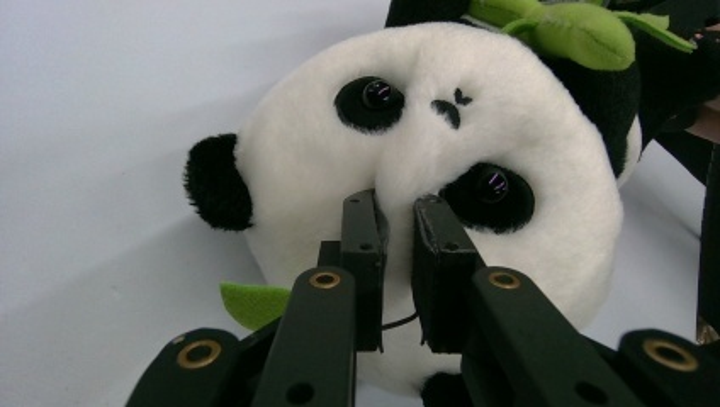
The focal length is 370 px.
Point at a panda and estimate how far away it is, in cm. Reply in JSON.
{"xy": [427, 109], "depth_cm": 12.2}
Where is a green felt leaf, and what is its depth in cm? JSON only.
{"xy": [255, 302], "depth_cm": 10.2}
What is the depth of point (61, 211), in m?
0.132
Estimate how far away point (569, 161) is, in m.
0.118
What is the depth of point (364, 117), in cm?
12.5
